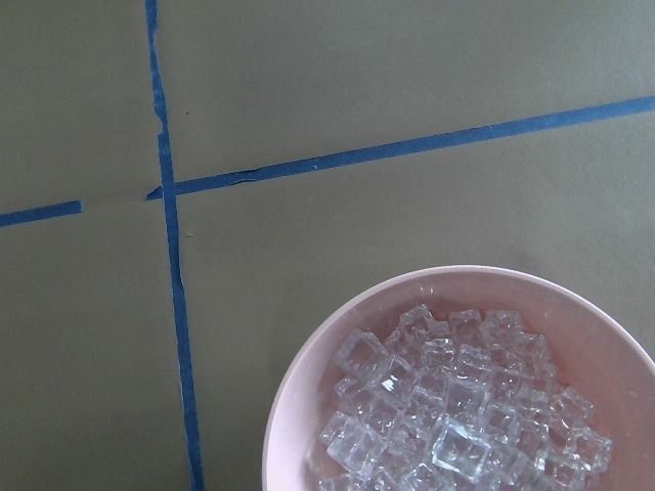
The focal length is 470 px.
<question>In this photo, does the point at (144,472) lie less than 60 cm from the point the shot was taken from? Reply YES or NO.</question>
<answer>YES</answer>
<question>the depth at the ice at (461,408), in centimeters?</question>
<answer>Roughly 28.1 cm</answer>
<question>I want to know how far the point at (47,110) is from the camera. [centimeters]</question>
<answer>Roughly 38.5 cm</answer>
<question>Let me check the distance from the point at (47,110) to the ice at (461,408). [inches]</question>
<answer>Roughly 15.2 in</answer>
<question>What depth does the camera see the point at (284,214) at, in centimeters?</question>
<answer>Roughly 35.2 cm</answer>
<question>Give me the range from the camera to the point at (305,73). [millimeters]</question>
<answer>Roughly 362 mm</answer>
